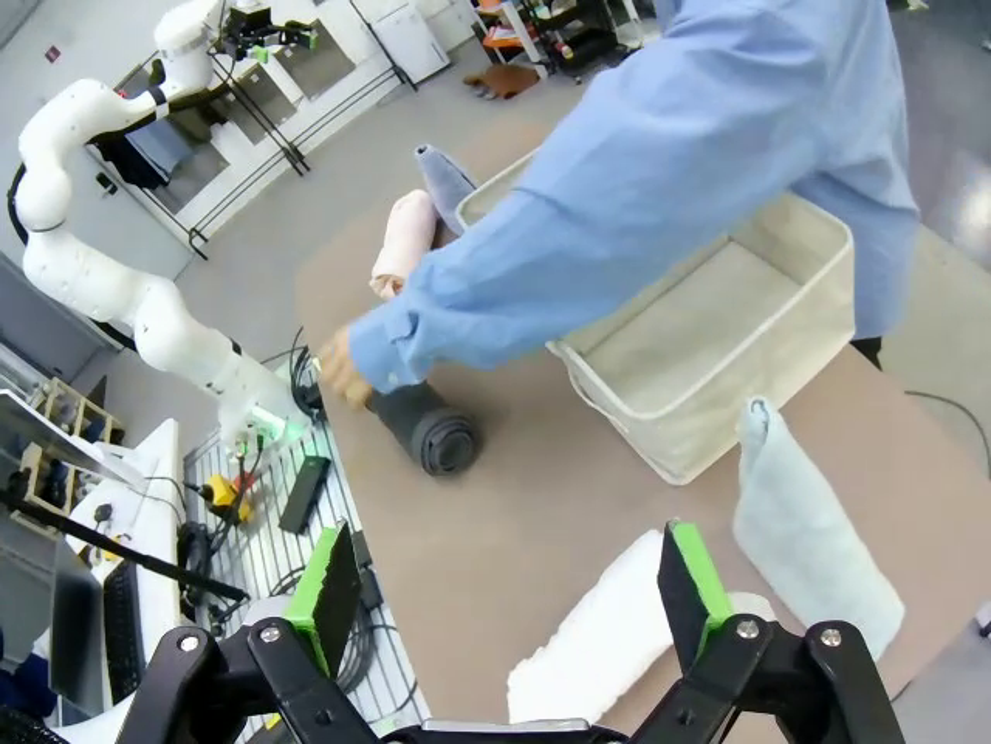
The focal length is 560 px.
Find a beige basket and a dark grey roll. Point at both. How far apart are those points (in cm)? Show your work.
Beige basket: at (723, 306), depth ≈ 62.7 cm
Dark grey roll: at (442, 440), depth ≈ 63.2 cm
Difference across the image ≈ 36.6 cm
Depth difference = 63.2 - 62.7 = 0.5 cm
Total distance = √(difference across the image² + depth difference²) = √(36.6² + 0.5²) = 36.6 cm
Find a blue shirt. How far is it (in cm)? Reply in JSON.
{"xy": [759, 99], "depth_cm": 34.8}
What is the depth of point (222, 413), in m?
1.040
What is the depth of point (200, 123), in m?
3.682
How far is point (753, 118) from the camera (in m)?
0.355
